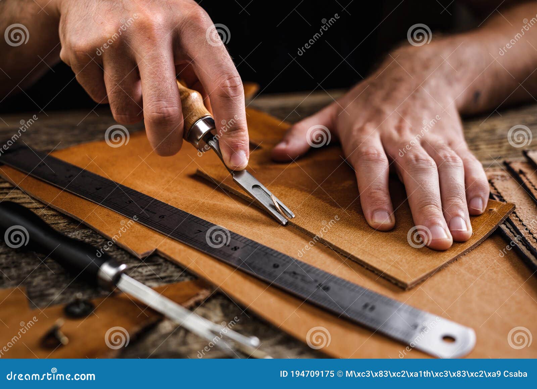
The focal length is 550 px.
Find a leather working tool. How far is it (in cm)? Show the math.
Pixel: (210, 141)
Opposite edges: (177, 82), (286, 224)
Size in pixels = sqrt((286 - 177)^2 + (224 - 82)^2) = 179 px
Physical size: about 10.8 cm
Distance from the camera = focal length * physical size / size in pixels = 550 * 10.8 / 179 = 33.2 cm
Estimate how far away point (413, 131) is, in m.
0.392
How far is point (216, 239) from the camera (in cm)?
30.1
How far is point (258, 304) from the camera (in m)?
0.261
